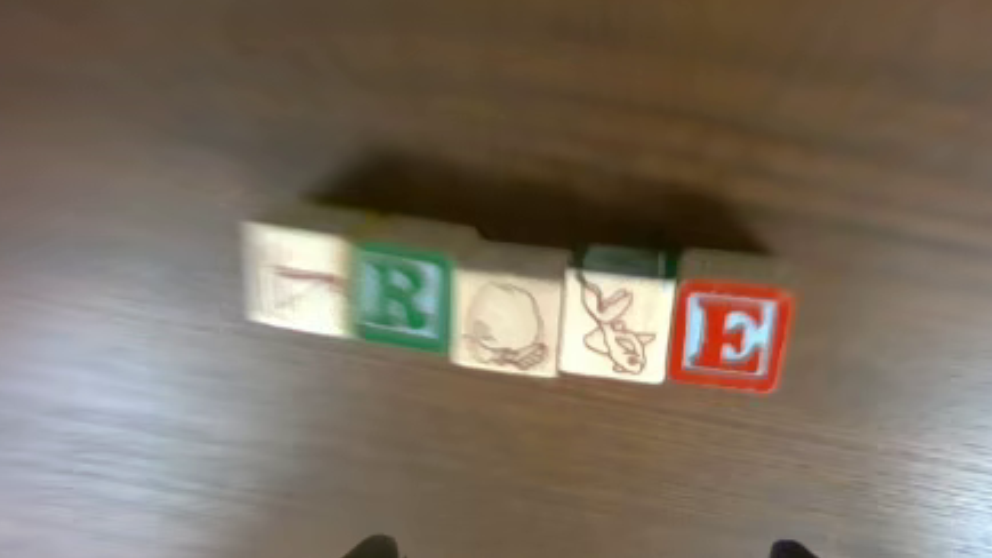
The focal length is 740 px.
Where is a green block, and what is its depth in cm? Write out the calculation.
Position in the image: (398, 275)
Edge pixels: (353, 298), (451, 298)
Span in the image = 451 - 353 = 98 px
True span ~ 2.9 cm
Distance = focal length * true span / span in the image = 740 * 2.9 / 98 = 21.9 cm
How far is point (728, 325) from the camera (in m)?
0.200
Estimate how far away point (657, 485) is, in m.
0.254
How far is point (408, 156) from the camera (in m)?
0.228
